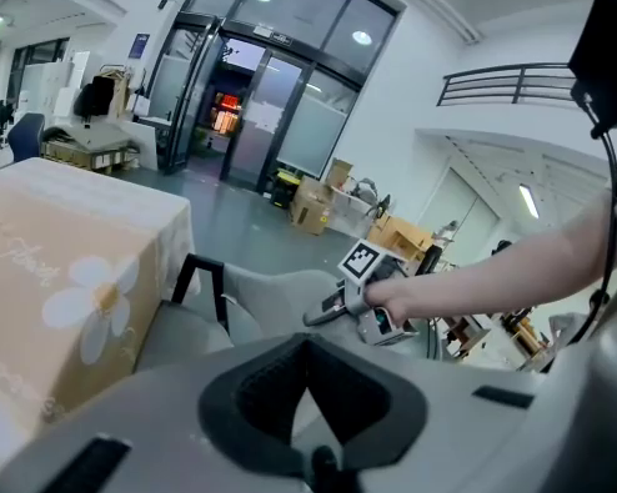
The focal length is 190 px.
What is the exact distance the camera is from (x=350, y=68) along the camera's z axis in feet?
7.972

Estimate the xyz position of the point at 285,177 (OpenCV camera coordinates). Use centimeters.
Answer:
(-38.2, -113.8, 297.9)

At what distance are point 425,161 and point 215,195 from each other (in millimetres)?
3877

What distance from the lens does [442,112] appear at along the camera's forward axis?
91.52 inches

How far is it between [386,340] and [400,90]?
12.986 ft

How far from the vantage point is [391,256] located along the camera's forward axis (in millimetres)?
279

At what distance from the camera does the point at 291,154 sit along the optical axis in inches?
123.22

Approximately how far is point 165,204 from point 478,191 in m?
5.831

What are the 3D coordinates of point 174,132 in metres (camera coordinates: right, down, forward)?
(-1.930, -1.629, 2.097)

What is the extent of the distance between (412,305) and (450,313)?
66mm

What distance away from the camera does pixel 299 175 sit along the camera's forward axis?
3.333 meters

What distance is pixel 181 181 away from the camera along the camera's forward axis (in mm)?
2428

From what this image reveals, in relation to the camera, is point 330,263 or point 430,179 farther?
point 430,179

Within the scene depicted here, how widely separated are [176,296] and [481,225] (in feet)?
22.208

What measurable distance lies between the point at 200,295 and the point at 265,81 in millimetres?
3344

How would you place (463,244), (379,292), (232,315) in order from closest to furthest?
1. (379,292)
2. (232,315)
3. (463,244)

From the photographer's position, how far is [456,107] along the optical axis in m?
2.063

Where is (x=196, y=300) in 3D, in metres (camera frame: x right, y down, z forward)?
(-0.702, 0.343, 1.063)

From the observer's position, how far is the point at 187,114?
2153 millimetres

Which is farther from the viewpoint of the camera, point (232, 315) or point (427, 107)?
point (427, 107)

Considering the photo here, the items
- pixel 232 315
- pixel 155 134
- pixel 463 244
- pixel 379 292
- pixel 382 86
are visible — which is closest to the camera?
pixel 379 292

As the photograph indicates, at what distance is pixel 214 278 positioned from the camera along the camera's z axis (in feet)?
1.710
